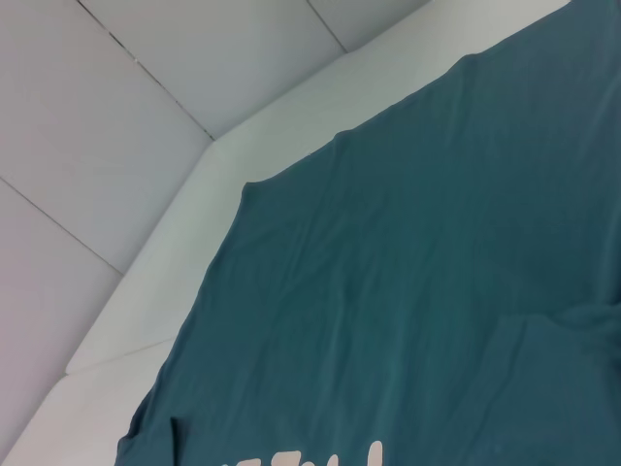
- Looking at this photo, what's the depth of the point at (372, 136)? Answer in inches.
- 28.1 inches
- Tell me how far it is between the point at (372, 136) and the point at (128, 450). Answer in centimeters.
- 43.7 centimeters
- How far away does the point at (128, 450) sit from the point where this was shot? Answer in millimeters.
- 582 millimeters
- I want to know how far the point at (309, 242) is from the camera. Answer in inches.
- 25.0 inches
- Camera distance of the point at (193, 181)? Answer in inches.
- 47.1 inches
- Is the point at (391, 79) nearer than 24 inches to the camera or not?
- nope
